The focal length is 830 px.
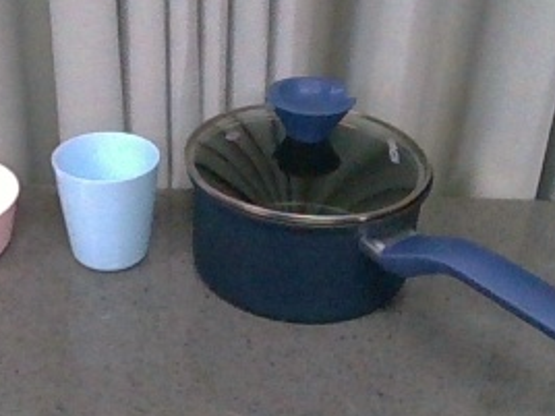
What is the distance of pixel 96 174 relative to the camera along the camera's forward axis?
2.049 ft

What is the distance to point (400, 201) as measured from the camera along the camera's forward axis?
0.537 metres

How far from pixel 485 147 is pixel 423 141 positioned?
0.052 m

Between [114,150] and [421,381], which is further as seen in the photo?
[114,150]

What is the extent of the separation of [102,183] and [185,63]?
13.9cm

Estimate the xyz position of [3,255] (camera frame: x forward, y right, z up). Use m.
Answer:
(0.607, -0.208, -0.036)

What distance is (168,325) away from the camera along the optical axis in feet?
1.803

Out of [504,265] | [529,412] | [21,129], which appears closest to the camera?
[504,265]

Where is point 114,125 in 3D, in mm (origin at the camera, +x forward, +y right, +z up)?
(667, -134, 68)

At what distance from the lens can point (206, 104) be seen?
667mm

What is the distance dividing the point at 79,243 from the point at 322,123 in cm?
19.6

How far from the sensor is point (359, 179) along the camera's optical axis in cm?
56.4

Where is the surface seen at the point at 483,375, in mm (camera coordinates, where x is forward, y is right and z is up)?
(528, 126, -104)

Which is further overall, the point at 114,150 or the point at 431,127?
the point at 431,127

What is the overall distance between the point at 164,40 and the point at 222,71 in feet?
0.171

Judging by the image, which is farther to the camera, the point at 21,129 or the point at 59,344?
the point at 21,129

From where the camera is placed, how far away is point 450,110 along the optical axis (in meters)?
0.730

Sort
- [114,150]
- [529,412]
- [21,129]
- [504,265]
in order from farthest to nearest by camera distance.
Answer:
1. [21,129]
2. [114,150]
3. [529,412]
4. [504,265]

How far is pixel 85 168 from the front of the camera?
2.027 feet

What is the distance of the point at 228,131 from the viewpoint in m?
0.613

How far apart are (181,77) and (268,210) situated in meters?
0.182

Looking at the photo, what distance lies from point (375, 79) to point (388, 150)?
0.108 metres

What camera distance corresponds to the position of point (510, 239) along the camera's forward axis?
682 mm
